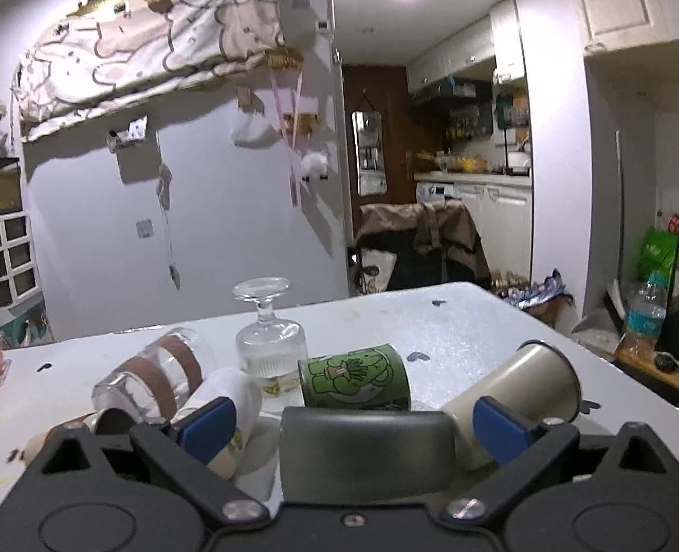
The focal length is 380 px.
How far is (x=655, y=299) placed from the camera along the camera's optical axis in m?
1.126

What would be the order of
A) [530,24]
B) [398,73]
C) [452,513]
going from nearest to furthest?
1. [452,513]
2. [530,24]
3. [398,73]

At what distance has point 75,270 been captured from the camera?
109.9 centimetres

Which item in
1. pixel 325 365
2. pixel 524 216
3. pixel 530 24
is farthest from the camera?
pixel 524 216

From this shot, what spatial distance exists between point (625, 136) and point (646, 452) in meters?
1.842

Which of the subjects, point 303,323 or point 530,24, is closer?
point 303,323

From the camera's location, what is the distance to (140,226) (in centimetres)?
112.1

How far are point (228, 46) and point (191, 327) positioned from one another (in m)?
0.899

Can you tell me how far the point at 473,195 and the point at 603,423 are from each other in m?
2.294

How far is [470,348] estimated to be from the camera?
44.9cm

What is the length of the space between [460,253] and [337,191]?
1.535ft

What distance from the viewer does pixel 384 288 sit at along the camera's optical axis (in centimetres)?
124.4

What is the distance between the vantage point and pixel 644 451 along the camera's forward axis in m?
0.059

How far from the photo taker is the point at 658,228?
54.33 inches

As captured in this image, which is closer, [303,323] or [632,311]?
[303,323]

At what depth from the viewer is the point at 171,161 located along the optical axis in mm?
1092

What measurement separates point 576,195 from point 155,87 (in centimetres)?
168.4

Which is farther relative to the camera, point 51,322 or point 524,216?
point 524,216

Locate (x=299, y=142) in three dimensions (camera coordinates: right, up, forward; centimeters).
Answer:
(-12.7, 42.0, 114.4)

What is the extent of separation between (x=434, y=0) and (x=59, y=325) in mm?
2380

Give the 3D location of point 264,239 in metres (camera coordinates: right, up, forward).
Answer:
(-0.238, 0.119, 1.209)

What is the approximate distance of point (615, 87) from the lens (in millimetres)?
1213

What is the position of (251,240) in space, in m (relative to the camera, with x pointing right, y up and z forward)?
(-0.281, 0.116, 1.203)
